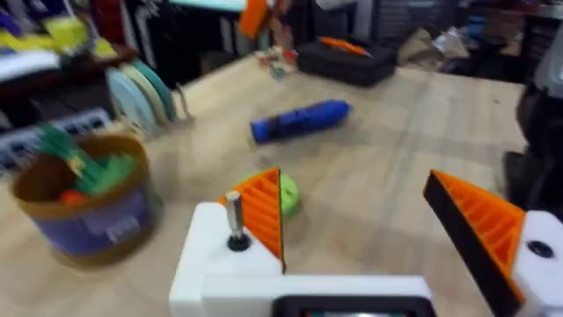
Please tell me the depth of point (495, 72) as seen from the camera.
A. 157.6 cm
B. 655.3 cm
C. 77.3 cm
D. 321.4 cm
A

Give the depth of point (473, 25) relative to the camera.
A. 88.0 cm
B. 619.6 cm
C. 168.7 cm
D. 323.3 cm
C

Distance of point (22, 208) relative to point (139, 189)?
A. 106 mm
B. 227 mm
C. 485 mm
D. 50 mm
A

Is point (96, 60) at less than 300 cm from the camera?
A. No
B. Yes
B

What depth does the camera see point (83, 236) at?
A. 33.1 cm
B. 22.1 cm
A

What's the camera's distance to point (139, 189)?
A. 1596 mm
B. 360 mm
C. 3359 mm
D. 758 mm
B

